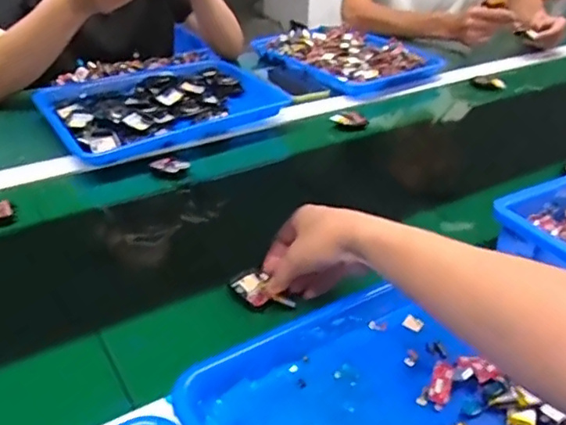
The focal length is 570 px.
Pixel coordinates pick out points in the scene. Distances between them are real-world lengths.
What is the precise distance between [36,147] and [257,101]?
0.38 m

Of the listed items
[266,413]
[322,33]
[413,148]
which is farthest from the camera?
[413,148]

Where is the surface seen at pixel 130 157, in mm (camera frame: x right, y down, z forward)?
(-199, -72, 743)

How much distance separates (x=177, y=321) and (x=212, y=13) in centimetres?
63.4

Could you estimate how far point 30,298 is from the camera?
4.047ft

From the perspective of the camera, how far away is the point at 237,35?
103.5cm

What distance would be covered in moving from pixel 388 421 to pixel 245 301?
0.554 ft

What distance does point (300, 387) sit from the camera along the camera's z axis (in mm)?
444

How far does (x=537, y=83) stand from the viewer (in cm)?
111.9

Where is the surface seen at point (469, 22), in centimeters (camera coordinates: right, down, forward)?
(36.9, -37.7, 112.2)

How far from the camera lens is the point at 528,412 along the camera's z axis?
1.389 feet

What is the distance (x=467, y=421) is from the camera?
1.395 feet

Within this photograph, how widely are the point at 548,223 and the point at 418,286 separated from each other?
0.25 meters

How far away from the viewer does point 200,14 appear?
967 millimetres

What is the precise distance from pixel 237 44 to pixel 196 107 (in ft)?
0.84

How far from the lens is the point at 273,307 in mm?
522

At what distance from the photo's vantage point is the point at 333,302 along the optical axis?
0.53m

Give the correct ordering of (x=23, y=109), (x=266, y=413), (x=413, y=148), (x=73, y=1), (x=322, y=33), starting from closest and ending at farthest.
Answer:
1. (x=266, y=413)
2. (x=73, y=1)
3. (x=23, y=109)
4. (x=322, y=33)
5. (x=413, y=148)

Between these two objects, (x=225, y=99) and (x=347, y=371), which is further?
(x=225, y=99)

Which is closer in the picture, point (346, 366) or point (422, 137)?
point (346, 366)

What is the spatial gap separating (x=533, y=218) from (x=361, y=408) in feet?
0.92

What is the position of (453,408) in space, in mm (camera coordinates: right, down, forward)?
(130, 150, 432)
